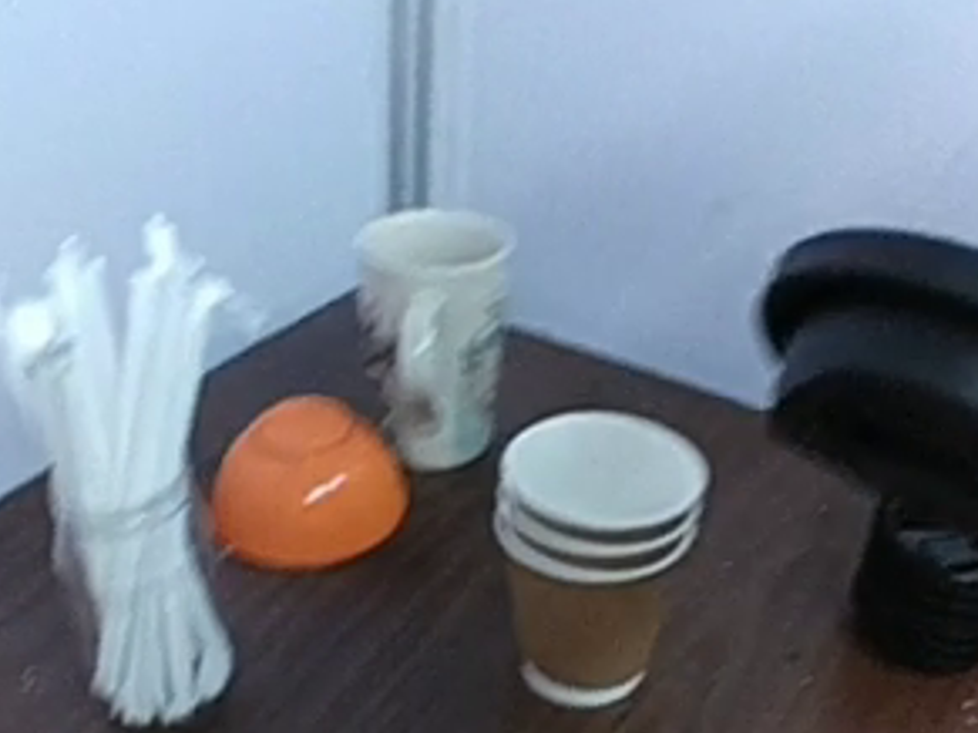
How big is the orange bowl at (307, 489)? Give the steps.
Physical span ≈ 10.3 cm
Edge pixels: (242, 557), (371, 429)
Span in the image = √((371 − 242)² + (557 − 429)²) = 182 px
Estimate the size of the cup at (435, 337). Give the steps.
Physical span ≈ 16.0 cm
Edge pixels: (435, 210), (435, 469)
Span in the image = 469 − 210 = 259 px
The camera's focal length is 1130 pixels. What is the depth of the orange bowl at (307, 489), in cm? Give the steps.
Distance = focal length × physical span / span in the image = 1130 × 10.3 / 182 = 64.0 cm
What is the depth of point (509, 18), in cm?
79.8
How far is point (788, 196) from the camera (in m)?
0.77
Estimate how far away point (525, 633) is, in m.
0.53
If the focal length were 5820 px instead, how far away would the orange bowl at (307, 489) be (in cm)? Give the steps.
Distance = focal length × physical span / span in the image = 5820 × 10.3 / 182 = 329.4 cm
